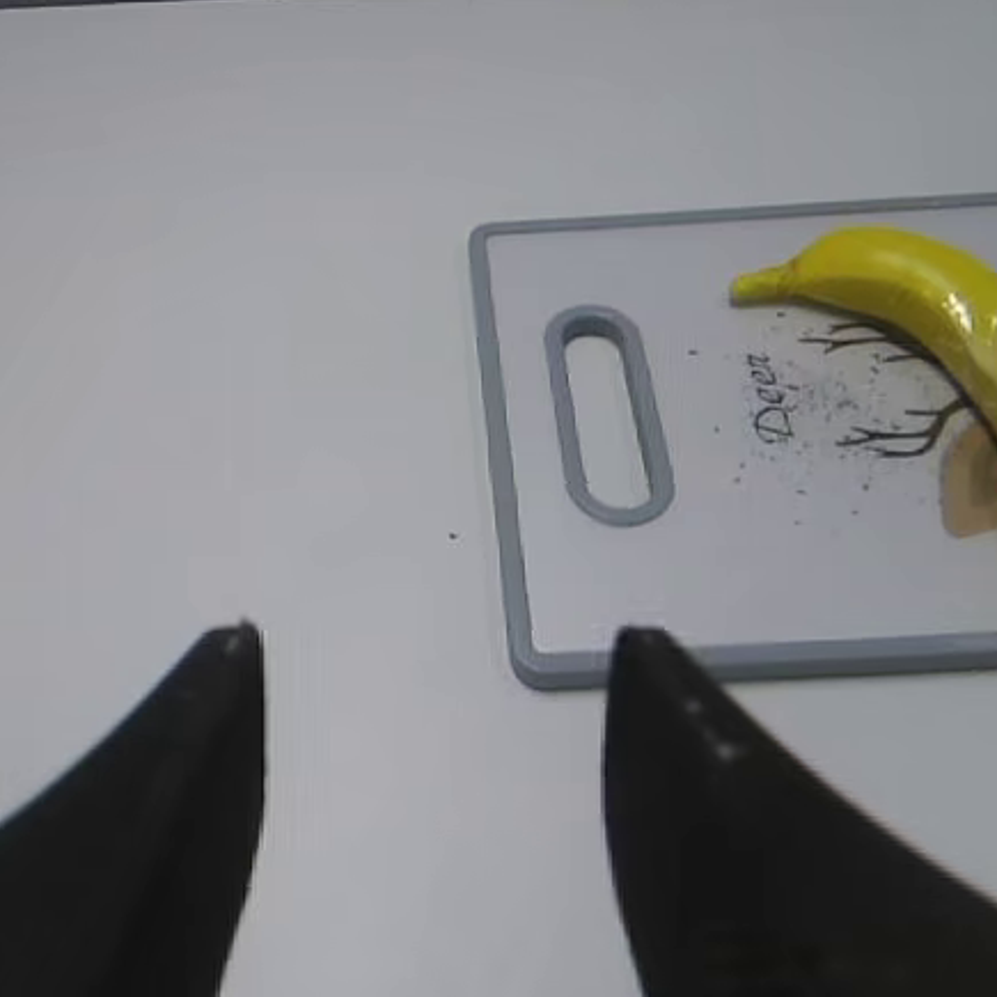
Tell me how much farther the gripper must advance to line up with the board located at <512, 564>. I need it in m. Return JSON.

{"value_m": 0.259}

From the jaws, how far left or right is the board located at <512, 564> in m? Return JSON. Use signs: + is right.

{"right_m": 0.031}

